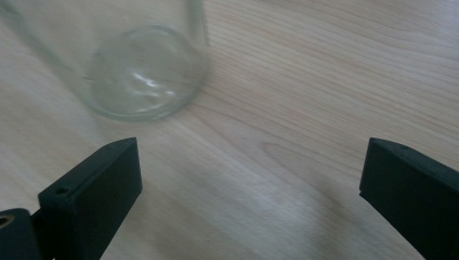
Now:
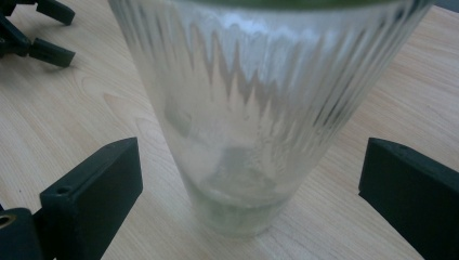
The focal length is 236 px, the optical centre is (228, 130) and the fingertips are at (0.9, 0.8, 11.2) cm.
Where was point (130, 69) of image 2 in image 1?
out of view
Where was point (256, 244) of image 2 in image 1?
[170, 127]
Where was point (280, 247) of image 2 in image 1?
[210, 128]
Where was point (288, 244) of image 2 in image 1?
[221, 122]
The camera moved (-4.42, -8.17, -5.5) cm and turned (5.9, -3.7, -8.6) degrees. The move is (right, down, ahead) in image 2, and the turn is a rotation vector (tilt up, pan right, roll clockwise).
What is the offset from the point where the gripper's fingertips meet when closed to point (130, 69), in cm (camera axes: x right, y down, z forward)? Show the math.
In image 1: out of view, so can't triangulate
Estimated depth ≈ 29.4 cm
Right of the camera = (x - centre x) * depth / focal length = (130 - 228) * 29.4 / 236 = -12.2 cm
Down from the camera = (y - centre y) * depth / focal length = (69 - 130) * 29.4 / 236 = -7.6 cm
Offset = (right, down, depth) - fingertips = (-12.2, -7.6, 29.4) - (0.9, 0.8, 11.2) = (-13.1, -8.4, 18.2) cm
Is that point where the fingertips would close? no
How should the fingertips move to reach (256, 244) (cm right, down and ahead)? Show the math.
In image 1: (170, 127)
Lens distortion: small
Without the rotation = (170, 127) rotated by (-5.9, 3.7, 8.6) degrees = (185, 144)
Disparity in y = 144 - 244 = -100 px
Pixels from centre = 144 - 130 = 14 px
Depth = (focal length * move down - pixels from centre * move ahead) / disparity = (236 * (-8.17) - 14 * (-5.5)) / (-100) = (-1928.12 - (-77)) / (-100) = -1851.12 / (-100) = 18.5 cm
Right of the camera = (x - centre x) * depth / focal length = (256 - 228) * 18.5 / 236 = 2.2 cm
Down from the camera = (y - centre y) * depth / focal length = (244 - 130) * 18.5 / 236 = 8.9 cm
Offset = (right, down, depth) - fingertips = (2.2, 8.9, 18.5) - (0.9, 0.8, 11.2) = (1.3, 8.1, 7.3) cm
Is that point where the fingertips would close? no
